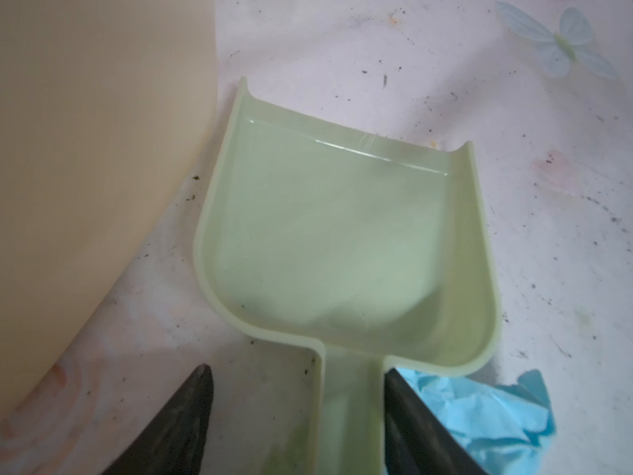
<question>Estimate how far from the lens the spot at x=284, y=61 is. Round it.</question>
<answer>Maybe 0.16 meters.</answer>
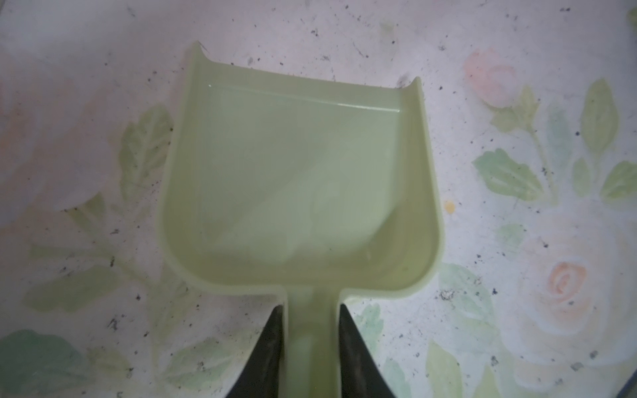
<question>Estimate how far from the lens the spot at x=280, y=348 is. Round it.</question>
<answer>Maybe 0.08 meters.</answer>
